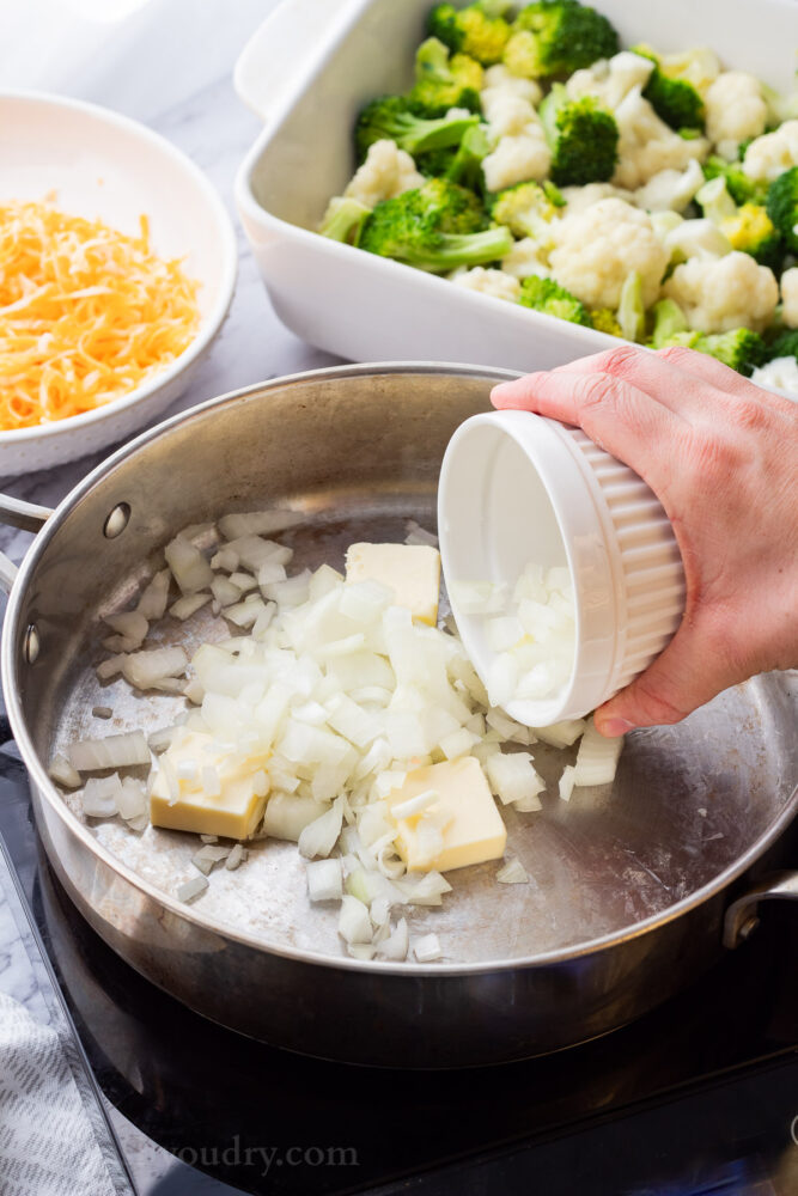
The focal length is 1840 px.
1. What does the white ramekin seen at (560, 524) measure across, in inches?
Around 3.3 in, I'd say.
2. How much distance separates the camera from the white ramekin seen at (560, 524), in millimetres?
Roughly 496 mm from the viewpoint.
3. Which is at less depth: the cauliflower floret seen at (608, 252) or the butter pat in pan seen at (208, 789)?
The butter pat in pan is the nearer one.
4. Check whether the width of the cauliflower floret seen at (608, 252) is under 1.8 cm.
No
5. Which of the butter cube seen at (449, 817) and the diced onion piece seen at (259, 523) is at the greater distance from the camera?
My answer is the diced onion piece.
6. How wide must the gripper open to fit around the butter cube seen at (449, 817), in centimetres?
My estimate is 3.2 cm.
